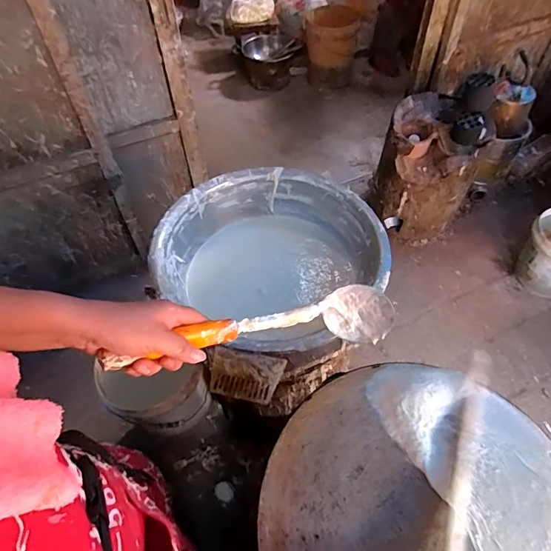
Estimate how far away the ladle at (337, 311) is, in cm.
50.1
